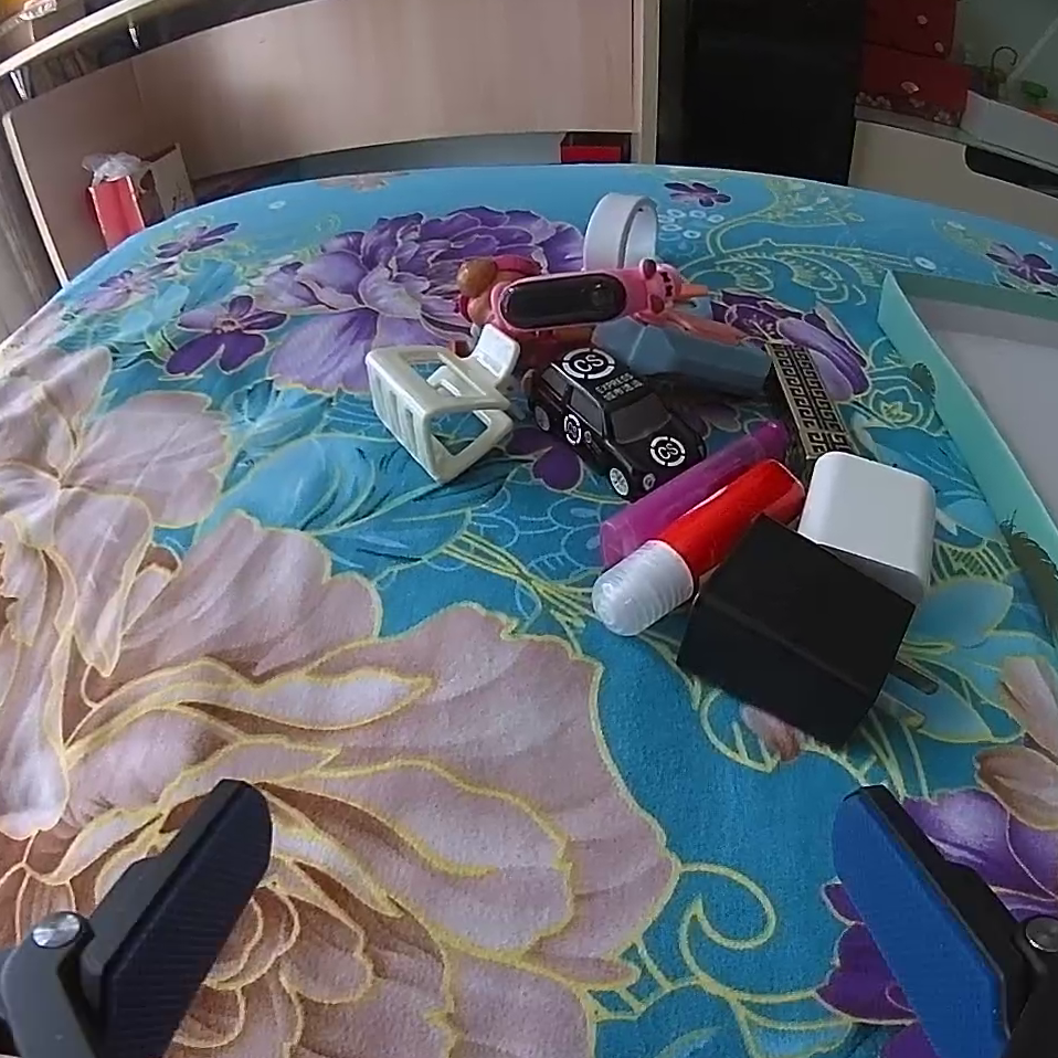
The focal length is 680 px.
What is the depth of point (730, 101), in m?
1.030
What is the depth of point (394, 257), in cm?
35.7
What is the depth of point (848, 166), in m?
1.088
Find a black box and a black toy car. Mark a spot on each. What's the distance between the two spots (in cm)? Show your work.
Black box: pixel (789, 628), depth ≈ 15.5 cm
Black toy car: pixel (586, 399), depth ≈ 22.0 cm
Difference in the image plane ≈ 8.5 cm
Depth difference = 22.0 - 15.5 = 6.5 cm
Distance = √(difference in the image plane² + depth difference²) = √(8.5² + 6.5²) = 10.7 cm
